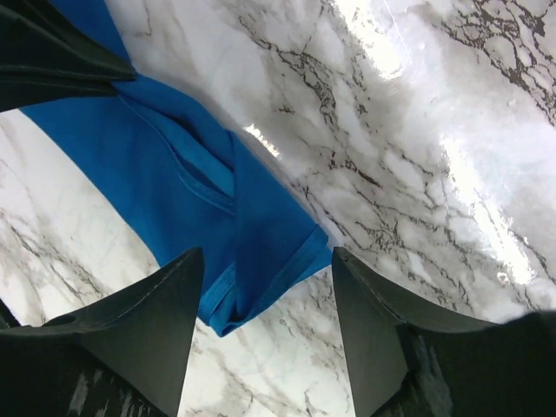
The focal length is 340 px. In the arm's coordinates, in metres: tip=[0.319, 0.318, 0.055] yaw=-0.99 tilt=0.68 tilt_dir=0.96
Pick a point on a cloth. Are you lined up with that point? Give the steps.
Cloth: at (176, 174)
Going straight down, the gripper lands at: (281, 238)
Gap right in the image ~ -0.058 m
Gap up in the image ~ 0.030 m
Image right, in the arm's axes = (cos(yaw), sin(yaw)) = (cos(-0.99), sin(-0.99)) = (0.549, -0.836)
Image up, in the arm's axes = (-sin(yaw), cos(yaw)) = (0.836, 0.549)
Move = gap right * image right + gap up * image up = -0.058 * (0.549, -0.836) + 0.030 * (0.836, 0.549) = (-0.007, 0.065) m
Goal = tip + move = (0.319, 0.318) + (-0.007, 0.065) = (0.312, 0.383) m
Length of the move = sqrt((-0.007)**2 + 0.065**2) = 0.065 m
Lined up (within 0.02 m)? 0.065 >= 0.02, so no
